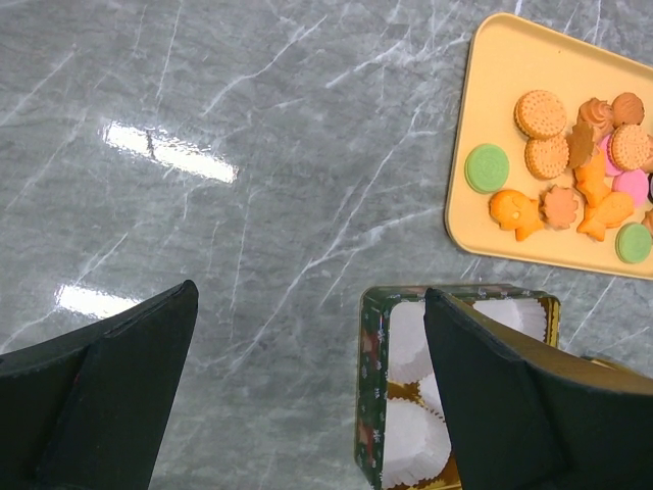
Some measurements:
Input: Say the orange cookie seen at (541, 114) is blown leftward. Does it drift toward the middle or the edge of the image?
Output: The middle
Input: Suppose two copies of the yellow tray seen at (517, 56) slid sideways at the same speed in opposite directions. Which way, left or right, is the one that exits the photo first going?
Output: Right
Input: To push the orange cookie away from the gripper, which side of it should your hand go on, right or left, as seen from the camera?
Output: Left
